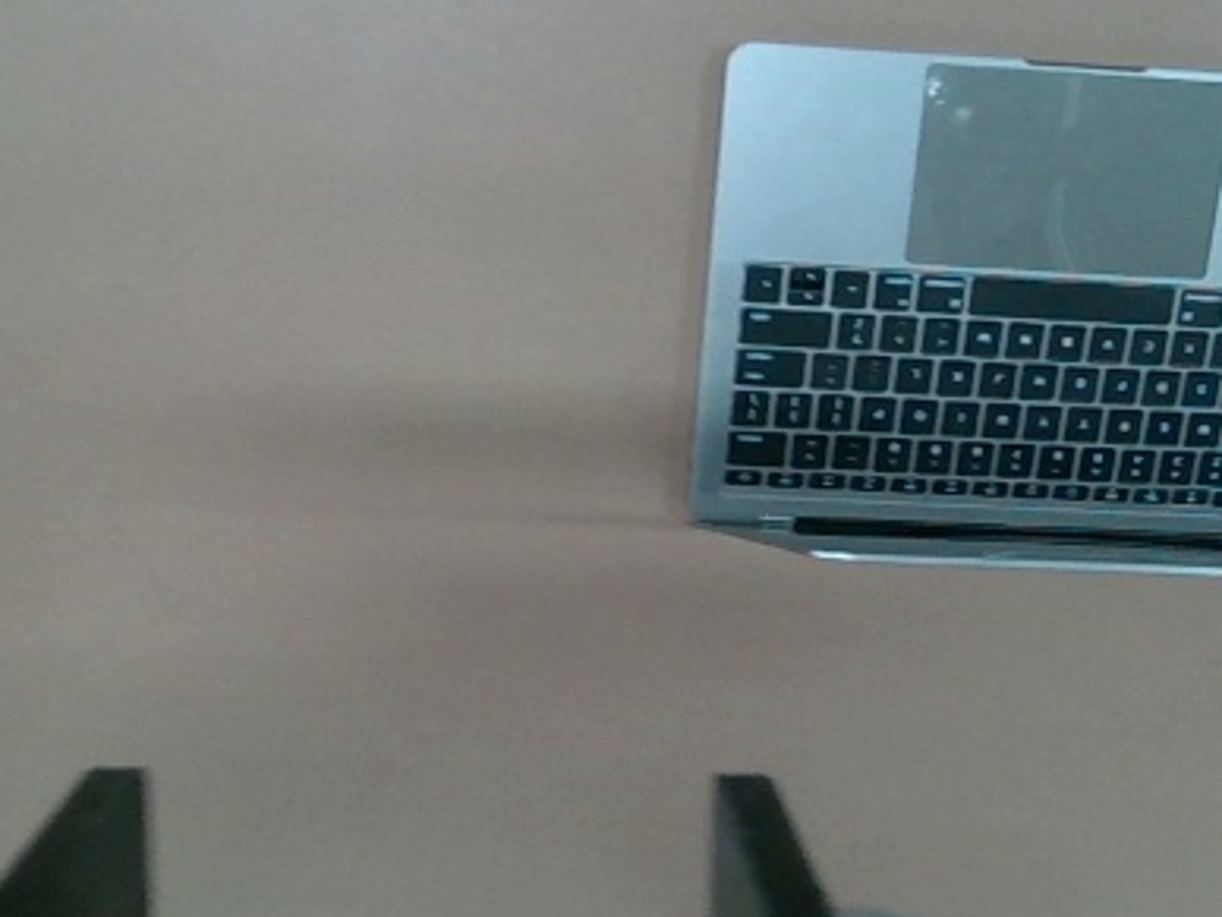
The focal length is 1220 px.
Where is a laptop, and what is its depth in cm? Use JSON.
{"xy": [1047, 313], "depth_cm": 53.2}
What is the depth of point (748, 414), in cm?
53.9
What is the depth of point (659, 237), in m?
0.53
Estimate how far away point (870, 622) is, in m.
0.57
